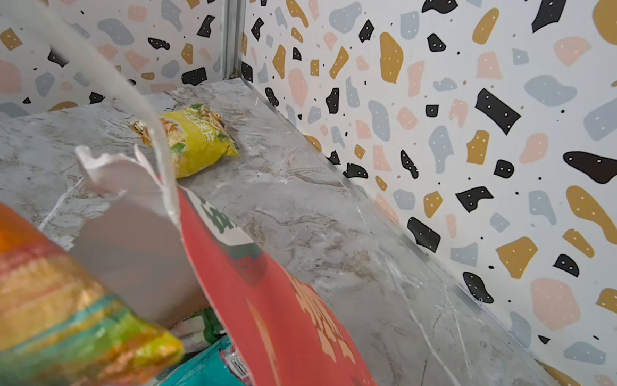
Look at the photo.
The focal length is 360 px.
**What's the camera's distance to pixel <498, 211>? Round it.**
Roughly 0.46 metres

**Which lies at a shorter distance from the camera: pixel <373, 137> or pixel <547, 345>?**
Pixel <547, 345>

**Find which of pixel <388, 373> and pixel <263, 206> lies farther from the camera.**
Pixel <263, 206>

**Any idea how far pixel <498, 211> is from pixel <263, 206>? Round it.**
Roughly 0.31 metres

